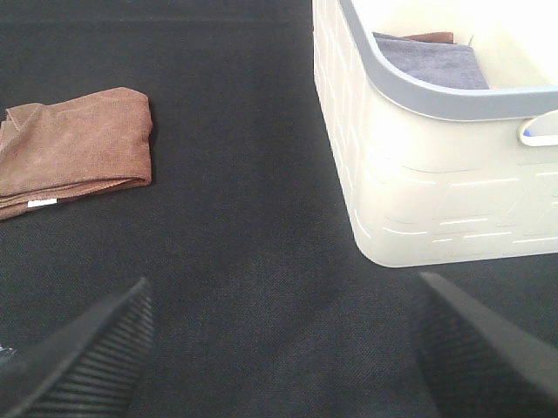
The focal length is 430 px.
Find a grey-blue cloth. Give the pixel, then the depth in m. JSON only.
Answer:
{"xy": [431, 62], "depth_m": 0.563}

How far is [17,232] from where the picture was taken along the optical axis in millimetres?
430

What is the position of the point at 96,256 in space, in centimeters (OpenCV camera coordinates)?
(-17.2, 5.9, 41.3)

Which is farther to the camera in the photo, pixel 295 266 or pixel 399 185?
pixel 295 266

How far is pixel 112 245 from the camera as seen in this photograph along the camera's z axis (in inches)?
16.59

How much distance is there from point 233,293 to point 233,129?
21.5cm

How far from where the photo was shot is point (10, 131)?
500 mm

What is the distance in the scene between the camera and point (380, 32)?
57.2 cm

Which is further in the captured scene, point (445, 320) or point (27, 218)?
point (27, 218)

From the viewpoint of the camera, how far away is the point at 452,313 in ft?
0.319

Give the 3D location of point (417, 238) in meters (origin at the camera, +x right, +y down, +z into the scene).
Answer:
(0.113, 0.036, 0.359)

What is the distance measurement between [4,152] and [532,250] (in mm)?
534

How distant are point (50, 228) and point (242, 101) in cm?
26.7

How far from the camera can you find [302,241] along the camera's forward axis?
42.3 cm

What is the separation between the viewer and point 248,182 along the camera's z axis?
1.546 ft

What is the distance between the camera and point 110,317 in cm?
9.5

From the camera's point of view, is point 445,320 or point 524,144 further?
point 524,144

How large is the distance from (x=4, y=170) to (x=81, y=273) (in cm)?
15.4
